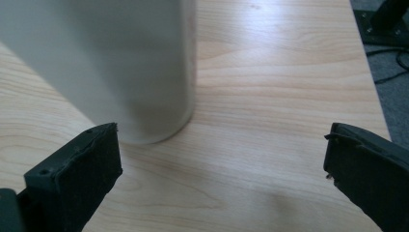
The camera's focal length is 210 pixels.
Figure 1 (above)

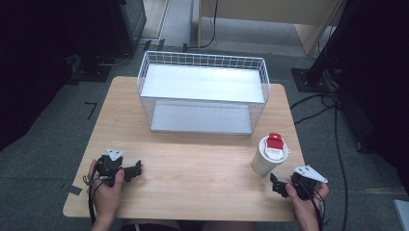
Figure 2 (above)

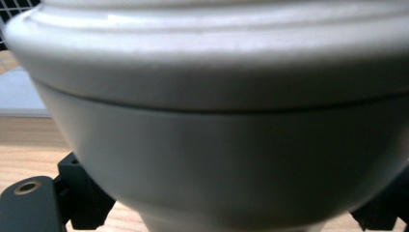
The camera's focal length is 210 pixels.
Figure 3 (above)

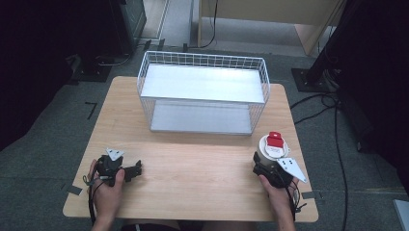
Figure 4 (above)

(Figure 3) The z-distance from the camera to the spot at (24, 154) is 0.228 meters.
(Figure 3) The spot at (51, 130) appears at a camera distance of 0.255 meters.
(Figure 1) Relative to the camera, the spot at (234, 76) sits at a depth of 0.175 meters.
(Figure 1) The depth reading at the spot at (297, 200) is 0.124 meters.
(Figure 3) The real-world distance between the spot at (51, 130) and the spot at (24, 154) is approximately 0.039 meters.
